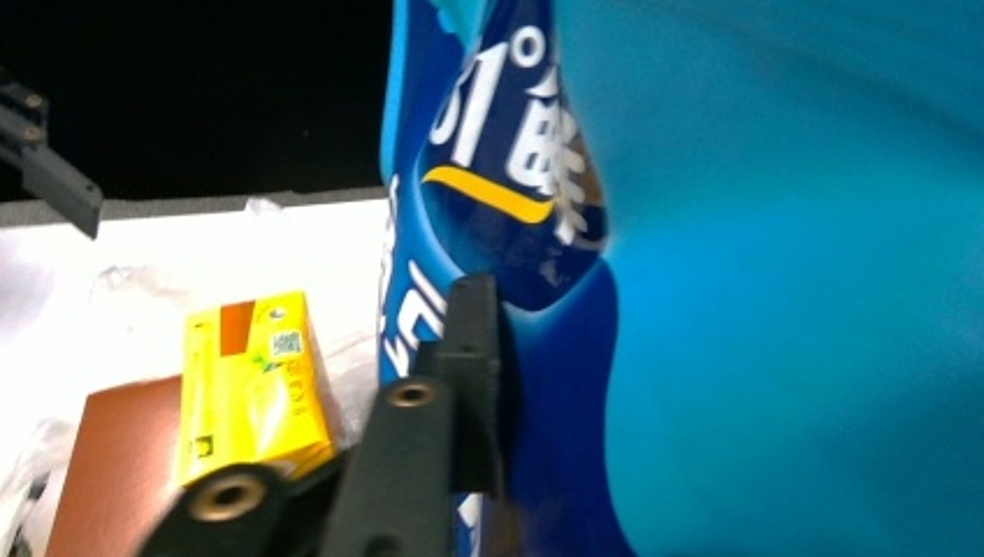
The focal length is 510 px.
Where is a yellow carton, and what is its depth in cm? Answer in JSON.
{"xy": [254, 421], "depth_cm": 14.8}
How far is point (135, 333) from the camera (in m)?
0.241
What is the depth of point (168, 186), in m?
1.138
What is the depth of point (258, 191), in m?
1.235
